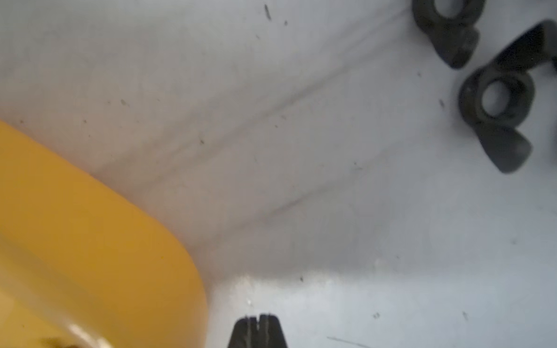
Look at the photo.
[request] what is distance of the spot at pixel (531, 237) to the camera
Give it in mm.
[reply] 119 mm
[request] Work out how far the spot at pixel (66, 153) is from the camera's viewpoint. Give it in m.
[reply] 0.115 m
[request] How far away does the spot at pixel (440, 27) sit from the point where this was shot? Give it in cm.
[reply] 9.8 cm
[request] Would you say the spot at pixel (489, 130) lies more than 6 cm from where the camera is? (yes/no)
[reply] yes
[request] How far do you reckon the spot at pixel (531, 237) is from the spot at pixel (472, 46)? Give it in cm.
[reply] 7.1 cm
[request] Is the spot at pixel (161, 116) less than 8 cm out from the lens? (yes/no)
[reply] no
